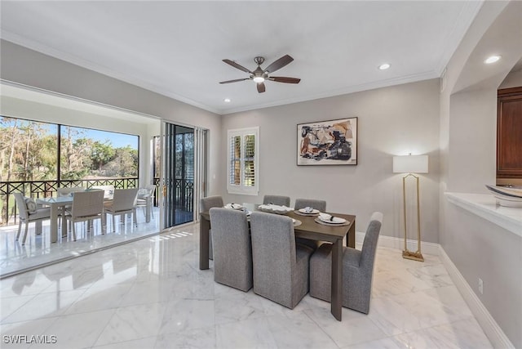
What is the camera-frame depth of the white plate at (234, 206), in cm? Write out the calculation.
Edges: (225, 205), (243, 207)
Actual size parallel to the image plane: about 24.3 cm
Apparent size = sqrt((243 - 225)^2 + (207 - 205)^2) = 18 px
Focal length: about 220 px
Depth = focal length * actual size / apparent size = 220 * 24.3 / 18 = 297.0 cm
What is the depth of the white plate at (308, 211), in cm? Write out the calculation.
Edges: (297, 210), (319, 212)
Actual size parallel to the image plane: about 28.3 cm
Apparent size = sqrt((319 - 297)^2 + (212 - 210)^2) = 22 px
Depth = focal length * actual size / apparent size = 220 * 28.3 / 22 = 283.0 cm
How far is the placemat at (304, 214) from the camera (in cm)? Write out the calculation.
Edges: (294, 213), (319, 213)
Actual size parallel to the image plane: about 30.7 cm
Apparent size = 319 - 294 = 25 px
Depth = focal length * actual size / apparent size = 220 * 30.7 / 25 = 270.2 cm
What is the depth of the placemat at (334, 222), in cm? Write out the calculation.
Edges: (314, 221), (349, 221)
Actual size parallel to the image plane: about 36.1 cm
Apparent size = 349 - 314 = 35 px
Depth = focal length * actual size / apparent size = 220 * 36.1 / 35 = 226.9 cm
